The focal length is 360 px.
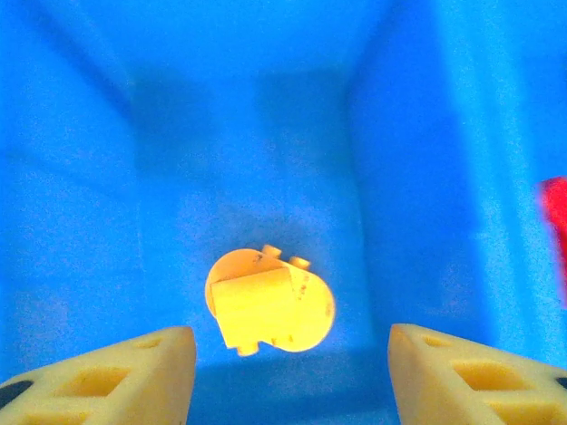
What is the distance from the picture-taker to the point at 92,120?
0.544 ft

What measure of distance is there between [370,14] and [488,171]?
10.0 centimetres

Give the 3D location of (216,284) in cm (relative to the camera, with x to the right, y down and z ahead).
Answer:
(-2.7, 3.0, 14.5)

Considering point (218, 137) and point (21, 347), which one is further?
point (218, 137)

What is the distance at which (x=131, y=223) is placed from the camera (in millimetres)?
195

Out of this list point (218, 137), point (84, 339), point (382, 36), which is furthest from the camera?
point (218, 137)

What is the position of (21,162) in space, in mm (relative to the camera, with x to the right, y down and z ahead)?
(-86, -16, 117)

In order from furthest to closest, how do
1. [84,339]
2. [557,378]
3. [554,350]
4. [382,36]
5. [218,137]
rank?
[218,137]
[382,36]
[84,339]
[554,350]
[557,378]

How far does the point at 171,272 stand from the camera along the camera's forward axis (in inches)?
7.89

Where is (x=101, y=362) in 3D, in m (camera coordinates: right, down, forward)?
(-0.037, 0.030, 0.071)

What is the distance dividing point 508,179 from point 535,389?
0.066 m

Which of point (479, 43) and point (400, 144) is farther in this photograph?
point (400, 144)

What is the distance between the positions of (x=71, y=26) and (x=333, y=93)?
0.457 feet

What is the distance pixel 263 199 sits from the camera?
20.9 cm

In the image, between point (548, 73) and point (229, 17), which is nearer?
point (229, 17)

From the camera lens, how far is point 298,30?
177 mm

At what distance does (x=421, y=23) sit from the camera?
12.7cm

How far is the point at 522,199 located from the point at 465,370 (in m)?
0.061

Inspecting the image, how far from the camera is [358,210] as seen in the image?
21.0 centimetres

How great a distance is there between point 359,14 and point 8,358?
188 mm

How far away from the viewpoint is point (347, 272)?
20.6 cm

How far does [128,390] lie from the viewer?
0.200ft

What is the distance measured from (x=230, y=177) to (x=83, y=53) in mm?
93
